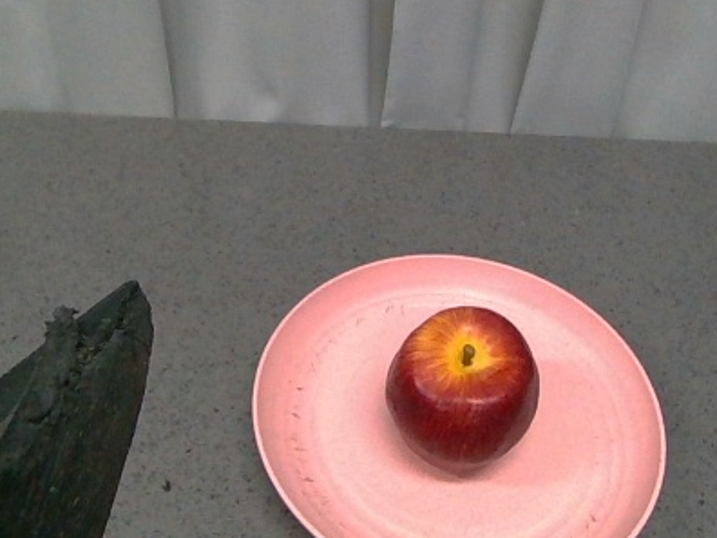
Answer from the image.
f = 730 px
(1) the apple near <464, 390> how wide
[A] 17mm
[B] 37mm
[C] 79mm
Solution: [C] 79mm
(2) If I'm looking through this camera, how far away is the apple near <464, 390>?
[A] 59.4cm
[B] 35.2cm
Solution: [B] 35.2cm
